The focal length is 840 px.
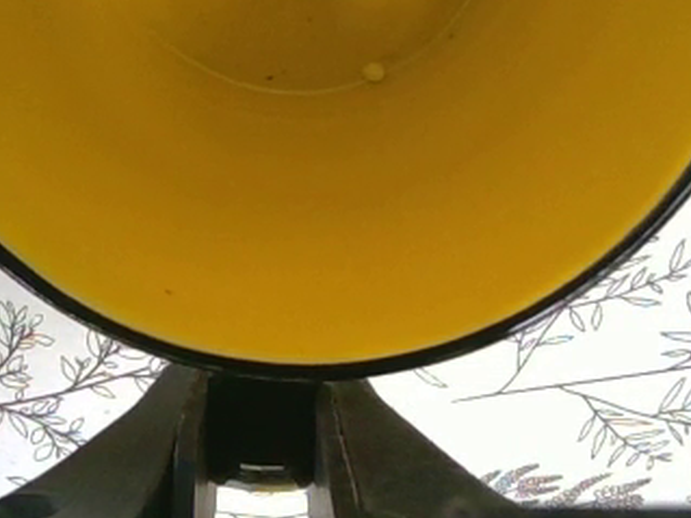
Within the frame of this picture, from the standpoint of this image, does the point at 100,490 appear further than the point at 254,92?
No

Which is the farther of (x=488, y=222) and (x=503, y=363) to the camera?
(x=503, y=363)

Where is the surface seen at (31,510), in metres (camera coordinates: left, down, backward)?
(0.026, 0.021, -0.069)

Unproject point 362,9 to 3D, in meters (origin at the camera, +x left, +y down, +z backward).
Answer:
(-0.003, -0.043, -0.143)

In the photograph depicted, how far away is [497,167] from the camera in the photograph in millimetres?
106

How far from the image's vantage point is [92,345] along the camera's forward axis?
195 mm

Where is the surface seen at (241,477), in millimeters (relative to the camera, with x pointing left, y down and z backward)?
(14, 30, -116)

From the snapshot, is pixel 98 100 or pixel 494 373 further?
pixel 494 373

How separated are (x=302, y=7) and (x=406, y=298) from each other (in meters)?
0.068

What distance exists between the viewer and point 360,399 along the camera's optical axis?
106 mm

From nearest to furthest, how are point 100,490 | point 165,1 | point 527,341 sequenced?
point 100,490 < point 165,1 < point 527,341

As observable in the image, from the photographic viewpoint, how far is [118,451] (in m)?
0.088

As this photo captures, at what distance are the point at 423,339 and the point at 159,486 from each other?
3.1 centimetres

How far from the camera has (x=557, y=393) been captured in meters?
0.208

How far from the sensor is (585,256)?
3.48 inches

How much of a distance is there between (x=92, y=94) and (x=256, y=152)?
26mm

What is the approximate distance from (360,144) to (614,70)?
1.63 inches

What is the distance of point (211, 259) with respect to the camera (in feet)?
0.331

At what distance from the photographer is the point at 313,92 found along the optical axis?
0.474 ft

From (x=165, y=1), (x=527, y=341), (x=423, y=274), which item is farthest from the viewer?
(x=527, y=341)

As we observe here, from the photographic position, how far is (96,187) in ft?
0.324

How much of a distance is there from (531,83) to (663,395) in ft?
0.413
